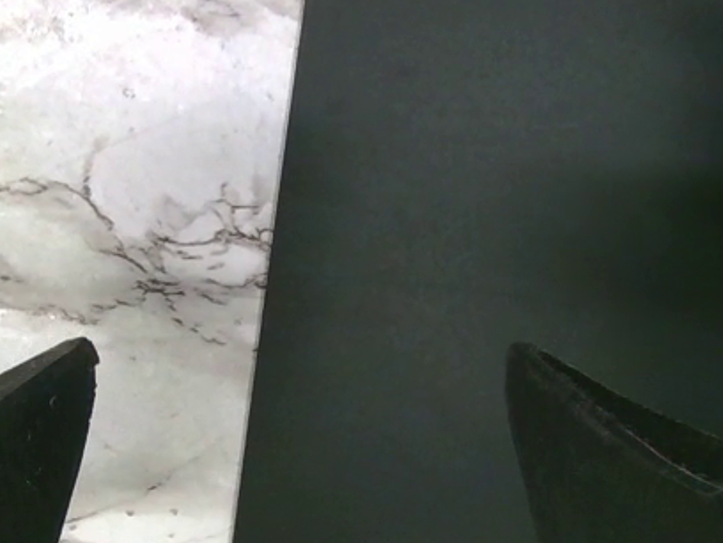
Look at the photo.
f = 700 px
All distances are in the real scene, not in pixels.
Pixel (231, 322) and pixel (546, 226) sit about 11.3 centimeters from each other.
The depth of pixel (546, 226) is 24.5 centimeters.
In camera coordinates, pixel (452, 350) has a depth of 24.8 centimeters.
